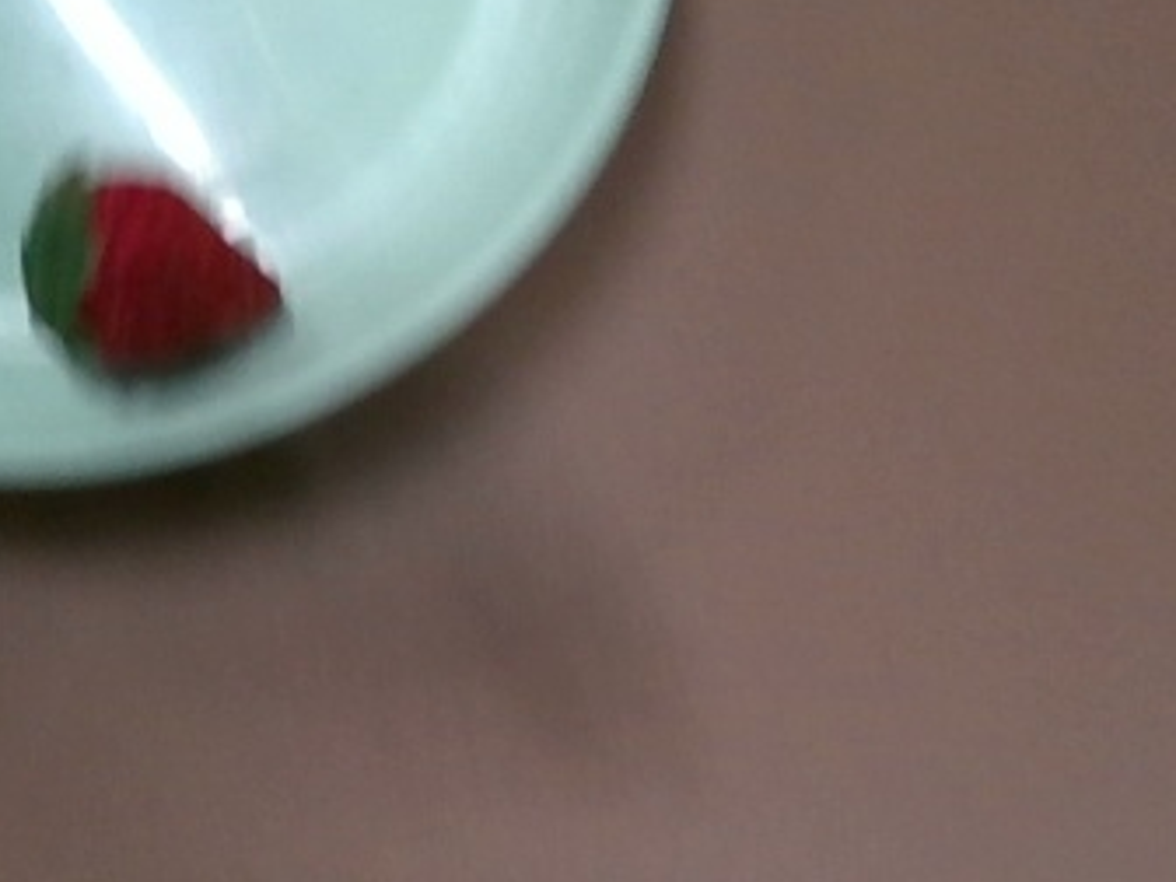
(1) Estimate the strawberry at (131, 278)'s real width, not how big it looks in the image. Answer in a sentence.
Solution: From the image, the width of the strawberry at (131, 278) is estimated at 3.2 cm.
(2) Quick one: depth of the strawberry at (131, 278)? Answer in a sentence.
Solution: From where the picture was taken, the strawberry at (131, 278) is about 19.0 cm away.
